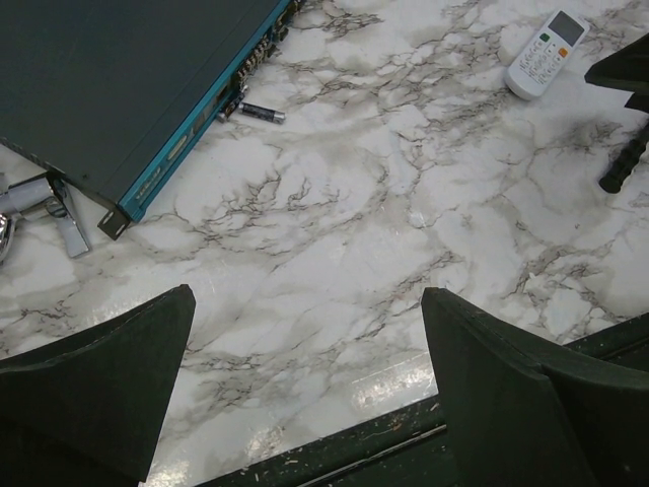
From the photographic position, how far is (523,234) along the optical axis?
40.2 centimetres

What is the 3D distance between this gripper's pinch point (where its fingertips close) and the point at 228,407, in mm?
205

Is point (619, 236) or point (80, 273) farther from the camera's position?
point (619, 236)

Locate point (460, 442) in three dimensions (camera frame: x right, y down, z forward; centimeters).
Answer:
(4.0, 5.8, 11.8)

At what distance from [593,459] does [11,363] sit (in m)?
0.111

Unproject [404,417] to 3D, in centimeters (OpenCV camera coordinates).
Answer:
(6.6, 14.5, 34.0)

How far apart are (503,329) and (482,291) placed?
29.5cm

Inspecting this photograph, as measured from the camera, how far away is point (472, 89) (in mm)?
429

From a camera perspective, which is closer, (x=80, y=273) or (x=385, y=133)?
(x=80, y=273)

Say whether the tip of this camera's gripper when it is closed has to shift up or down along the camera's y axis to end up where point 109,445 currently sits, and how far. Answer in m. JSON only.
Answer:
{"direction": "down", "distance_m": 0.029}

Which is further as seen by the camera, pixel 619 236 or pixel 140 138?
pixel 619 236

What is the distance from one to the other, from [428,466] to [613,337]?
235mm

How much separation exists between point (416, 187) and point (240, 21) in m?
0.216

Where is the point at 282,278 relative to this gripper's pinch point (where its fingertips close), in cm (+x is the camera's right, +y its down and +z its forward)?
(-3.2, 0.7, 19.2)

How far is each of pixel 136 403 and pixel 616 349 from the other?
17.81 inches

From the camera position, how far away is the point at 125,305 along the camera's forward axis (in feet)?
1.017

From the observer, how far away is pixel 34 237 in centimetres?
30.6

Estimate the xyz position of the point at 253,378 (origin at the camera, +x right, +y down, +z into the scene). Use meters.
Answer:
(-0.060, 0.105, 0.318)

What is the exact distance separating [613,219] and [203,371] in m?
0.447

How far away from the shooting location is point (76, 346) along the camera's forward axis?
0.091 meters

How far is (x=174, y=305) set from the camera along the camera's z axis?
13.5 centimetres

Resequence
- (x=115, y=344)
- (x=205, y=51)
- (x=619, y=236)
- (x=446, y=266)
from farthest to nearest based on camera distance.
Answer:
(x=619, y=236)
(x=446, y=266)
(x=205, y=51)
(x=115, y=344)

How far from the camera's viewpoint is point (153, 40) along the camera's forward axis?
0.318m

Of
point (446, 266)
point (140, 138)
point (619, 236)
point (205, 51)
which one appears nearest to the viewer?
point (140, 138)

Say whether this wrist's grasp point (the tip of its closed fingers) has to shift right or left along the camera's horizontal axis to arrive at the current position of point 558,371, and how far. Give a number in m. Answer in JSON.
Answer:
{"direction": "right", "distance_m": 0.049}

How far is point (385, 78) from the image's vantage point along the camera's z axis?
409mm

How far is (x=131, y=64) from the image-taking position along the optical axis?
31.0 centimetres
